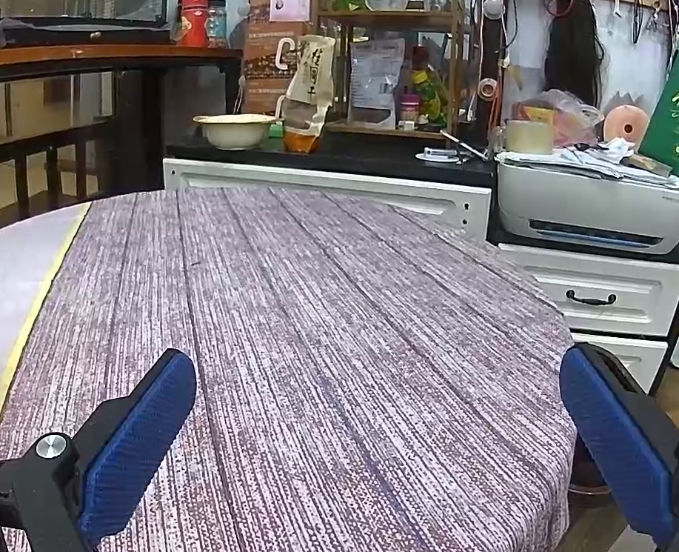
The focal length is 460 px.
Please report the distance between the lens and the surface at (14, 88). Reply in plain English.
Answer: The surface at (14, 88) sits 43 inches from the camera.
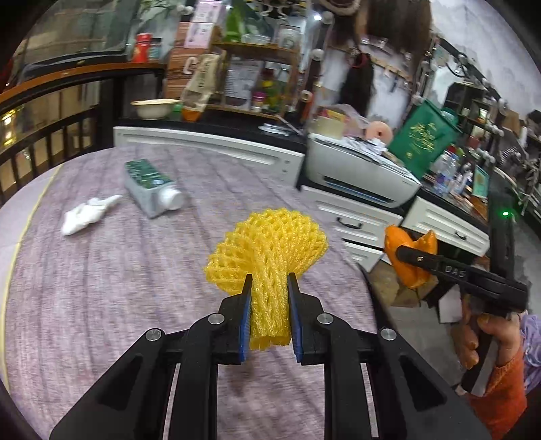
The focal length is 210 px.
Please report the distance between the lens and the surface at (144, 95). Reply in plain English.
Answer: The surface at (144, 95) sits 35 inches from the camera.
